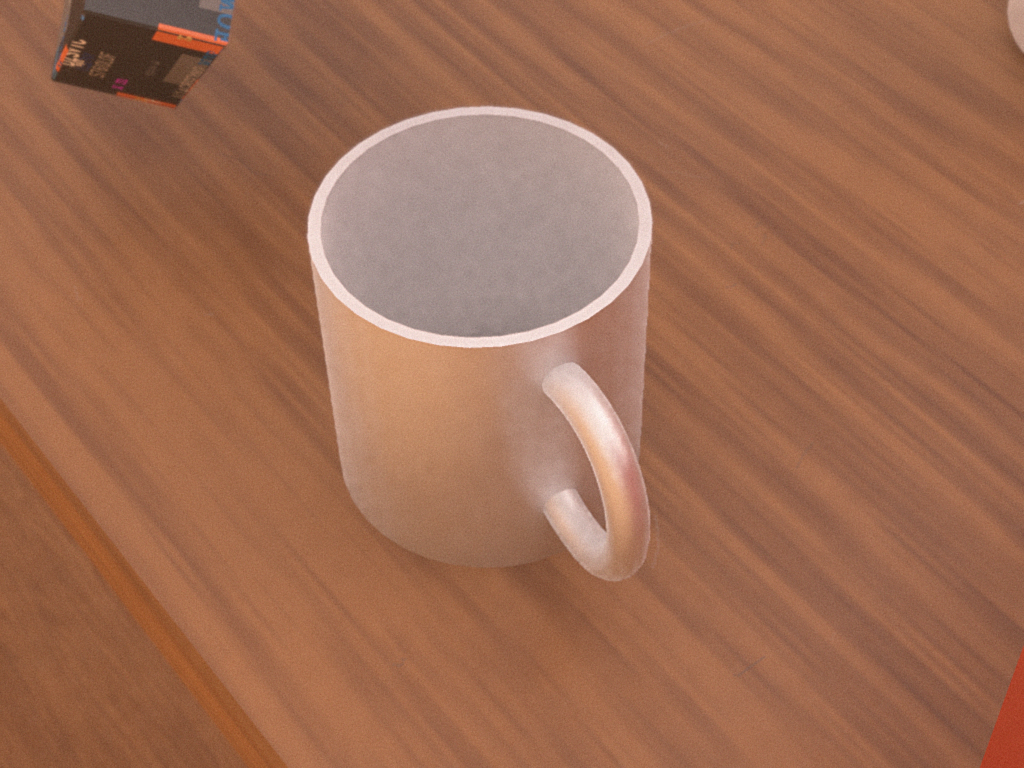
<question>What is the Euclidean distance between the mug @ (499, 406) and point (787, 236)?</question>
<answer>15.9 centimetres.</answer>
<question>What's the camera depth reading for point (44, 621)?</question>
<answer>127.4 centimetres.</answer>
<question>Tell me the distance from the camera to point (619, 353).</question>
<answer>42.4 centimetres.</answer>
<question>Between point (787, 236) and the mug @ (499, 406), which is at greater depth?</question>
<answer>Point (787, 236).</answer>
<question>So how far away from us is point (162, 301) in this picture?</question>
<answer>52.5 centimetres.</answer>
<question>how far is it point (162, 301) to point (514, 262)</question>
<answer>11.0 centimetres.</answer>
